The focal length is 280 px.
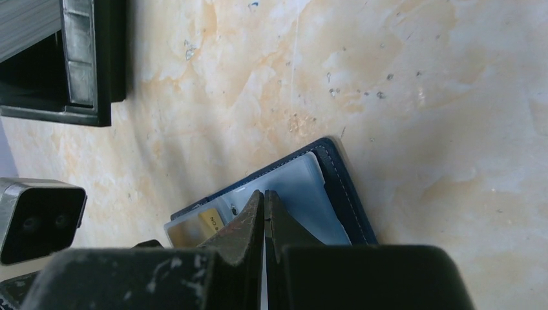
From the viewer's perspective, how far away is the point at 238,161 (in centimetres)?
17.1

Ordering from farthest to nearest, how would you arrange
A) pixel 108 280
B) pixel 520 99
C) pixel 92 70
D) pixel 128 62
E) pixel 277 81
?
pixel 128 62 > pixel 92 70 > pixel 277 81 > pixel 520 99 > pixel 108 280

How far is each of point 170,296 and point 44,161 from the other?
545mm

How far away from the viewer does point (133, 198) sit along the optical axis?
273 mm

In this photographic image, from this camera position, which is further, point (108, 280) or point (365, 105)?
point (365, 105)

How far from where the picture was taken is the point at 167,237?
23.6 centimetres

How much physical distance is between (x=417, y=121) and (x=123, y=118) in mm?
238

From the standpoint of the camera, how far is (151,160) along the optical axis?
0.769ft

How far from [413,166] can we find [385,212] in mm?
25

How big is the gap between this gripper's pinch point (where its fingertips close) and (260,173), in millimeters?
17

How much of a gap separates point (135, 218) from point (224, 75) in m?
0.20

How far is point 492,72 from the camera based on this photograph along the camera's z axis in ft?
0.29

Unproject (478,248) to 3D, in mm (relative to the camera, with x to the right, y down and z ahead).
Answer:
(76, 34, 103)

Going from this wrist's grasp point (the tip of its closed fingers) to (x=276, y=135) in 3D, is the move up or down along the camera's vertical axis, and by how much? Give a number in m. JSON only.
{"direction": "up", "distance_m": 0.032}

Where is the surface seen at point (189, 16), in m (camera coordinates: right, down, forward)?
(-0.051, -0.085, 0.168)

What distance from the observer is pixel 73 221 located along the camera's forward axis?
0.18 meters

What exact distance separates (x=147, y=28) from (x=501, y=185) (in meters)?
0.22

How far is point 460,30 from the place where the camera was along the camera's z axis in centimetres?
9.2

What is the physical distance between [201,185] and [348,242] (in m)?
0.11

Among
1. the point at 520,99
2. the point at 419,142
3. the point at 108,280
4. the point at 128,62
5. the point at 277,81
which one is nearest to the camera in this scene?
the point at 108,280

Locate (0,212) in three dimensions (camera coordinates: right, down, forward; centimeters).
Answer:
(-15.2, 3.1, 15.4)

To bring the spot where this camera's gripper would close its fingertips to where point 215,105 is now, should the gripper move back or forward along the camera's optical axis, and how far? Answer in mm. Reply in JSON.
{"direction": "forward", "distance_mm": 23}

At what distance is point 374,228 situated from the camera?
0.415 feet

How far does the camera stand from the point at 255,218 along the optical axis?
103mm

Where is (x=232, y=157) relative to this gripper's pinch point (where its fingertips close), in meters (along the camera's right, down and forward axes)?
(-0.021, -0.020, 0.024)

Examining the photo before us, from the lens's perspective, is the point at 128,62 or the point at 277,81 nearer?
the point at 277,81

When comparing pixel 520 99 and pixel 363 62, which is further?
pixel 363 62
